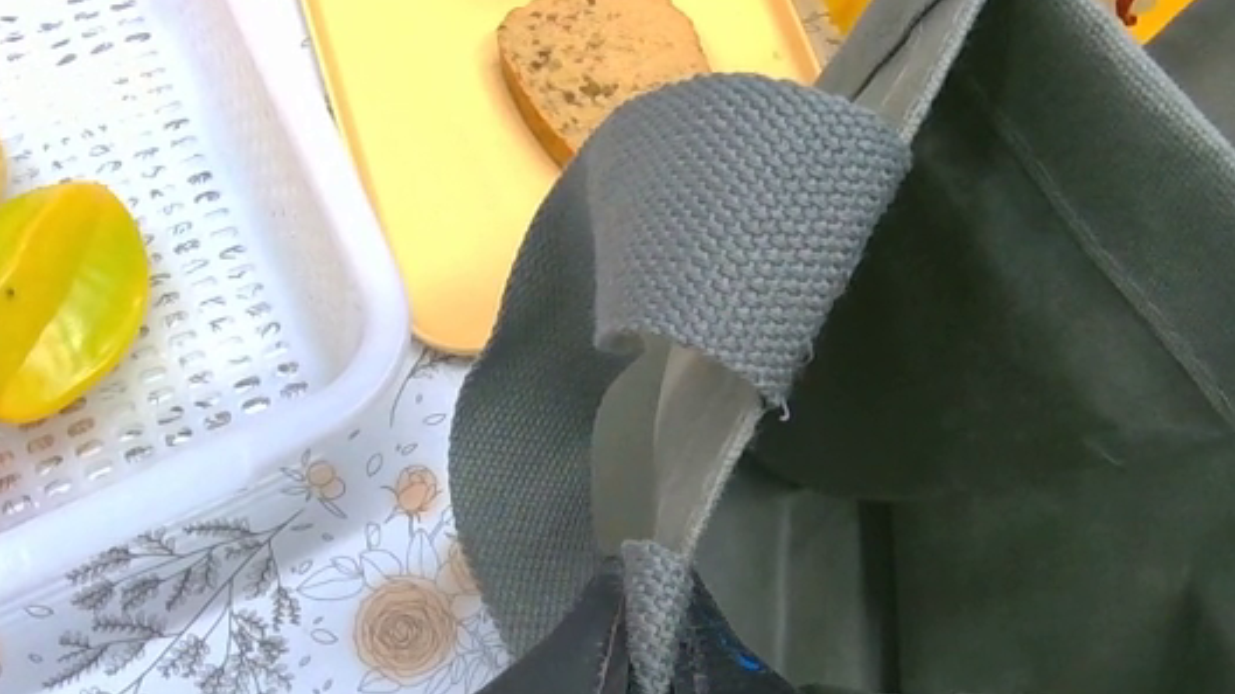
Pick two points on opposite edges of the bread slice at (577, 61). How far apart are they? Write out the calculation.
Actual span ≈ 8.7 cm
Edge pixels: (514, 103), (670, 1)
Span in the image = √((670 - 514)² + (103 - 1)²) = 186 px
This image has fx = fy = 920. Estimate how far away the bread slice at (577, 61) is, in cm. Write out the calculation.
Distance = focal length × actual span / span in the image = 920 × 8.7 / 186 = 43.0 cm
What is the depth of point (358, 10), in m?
0.419
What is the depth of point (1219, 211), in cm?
13.8
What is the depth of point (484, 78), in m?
0.419
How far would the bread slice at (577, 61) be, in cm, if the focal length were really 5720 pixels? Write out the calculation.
Distance = focal length × actual span / span in the image = 5720 × 8.7 / 186 = 267.5 cm
